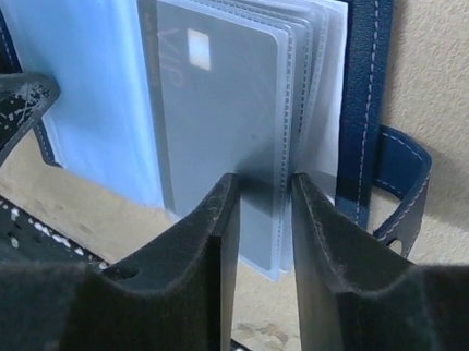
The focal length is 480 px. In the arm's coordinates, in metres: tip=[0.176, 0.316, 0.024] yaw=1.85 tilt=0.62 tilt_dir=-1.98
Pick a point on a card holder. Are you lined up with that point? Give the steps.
Card holder: pixel (384, 160)
Going straight down, the gripper lands at: (265, 180)
Error right in the image ≈ 0.034 m
Error up in the image ≈ 0.011 m
Image right, in the arm's axes = (cos(yaw), sin(yaw)) = (cos(1.85), sin(1.85)) = (-0.276, 0.961)
Image up, in the arm's axes = (-sin(yaw), cos(yaw)) = (-0.961, -0.276)
Move = error right × image right + error up × image up = 0.034 × (-0.276, 0.961) + 0.011 × (-0.961, -0.276) = (-0.020, 0.030) m
Goal = tip + move = (0.176, 0.316) + (-0.020, 0.030) = (0.156, 0.346) m
Length of the move = √((-0.020)² + 0.030²) = 0.036 m
Lined up (within 0.02 m)? 0.036 ≥ 0.02, so no
